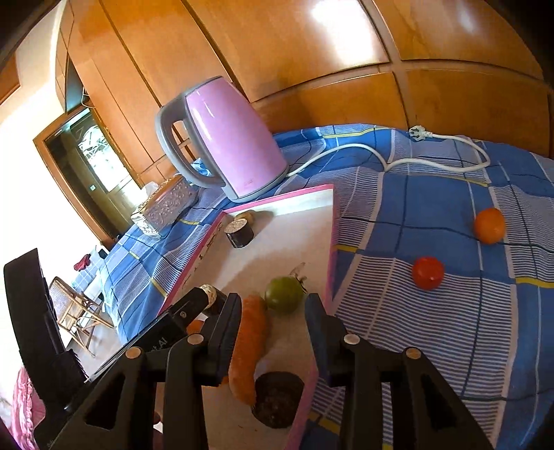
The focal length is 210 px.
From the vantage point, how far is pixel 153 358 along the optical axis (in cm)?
6.7

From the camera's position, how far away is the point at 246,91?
1.486 feet

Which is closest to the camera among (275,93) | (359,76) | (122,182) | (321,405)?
(321,405)

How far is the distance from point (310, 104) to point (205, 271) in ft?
1.36

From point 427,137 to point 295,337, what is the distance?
1.394 ft

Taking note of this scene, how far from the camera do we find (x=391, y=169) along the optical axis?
0.26m

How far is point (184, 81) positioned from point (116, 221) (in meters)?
3.80

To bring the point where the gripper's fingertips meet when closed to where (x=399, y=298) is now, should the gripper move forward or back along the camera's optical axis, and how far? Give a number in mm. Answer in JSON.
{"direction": "forward", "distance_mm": 21}

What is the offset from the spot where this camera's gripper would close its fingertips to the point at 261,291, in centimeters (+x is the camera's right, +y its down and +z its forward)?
(-1.2, 1.6, 8.9)

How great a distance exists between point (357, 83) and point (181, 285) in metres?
0.48

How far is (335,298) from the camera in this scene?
17.8 cm

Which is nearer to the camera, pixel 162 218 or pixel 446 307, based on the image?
pixel 446 307

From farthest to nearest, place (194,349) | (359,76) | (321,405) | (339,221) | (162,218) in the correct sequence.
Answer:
(162,218)
(359,76)
(339,221)
(321,405)
(194,349)

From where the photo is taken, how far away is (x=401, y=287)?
0.514 feet

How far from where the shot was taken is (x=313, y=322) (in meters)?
0.09

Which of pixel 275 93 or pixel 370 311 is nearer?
pixel 370 311

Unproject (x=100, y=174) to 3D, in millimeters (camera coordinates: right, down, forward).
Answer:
(-3182, -1245, 2845)

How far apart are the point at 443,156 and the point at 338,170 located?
0.605 feet

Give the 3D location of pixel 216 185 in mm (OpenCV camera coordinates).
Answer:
(-103, -102, 372)

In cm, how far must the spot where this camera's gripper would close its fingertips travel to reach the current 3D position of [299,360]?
6.2

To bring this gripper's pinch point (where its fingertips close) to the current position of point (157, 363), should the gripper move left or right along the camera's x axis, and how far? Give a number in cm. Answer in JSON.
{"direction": "left", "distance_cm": 4.6}

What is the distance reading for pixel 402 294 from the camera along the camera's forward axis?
0.498 ft

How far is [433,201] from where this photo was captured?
19.7 centimetres

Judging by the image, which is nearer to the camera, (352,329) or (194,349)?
(194,349)

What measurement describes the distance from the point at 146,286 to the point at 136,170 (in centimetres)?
119.7

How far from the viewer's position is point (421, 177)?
225 millimetres

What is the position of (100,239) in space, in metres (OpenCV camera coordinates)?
(-2.037, -0.029, 1.928)
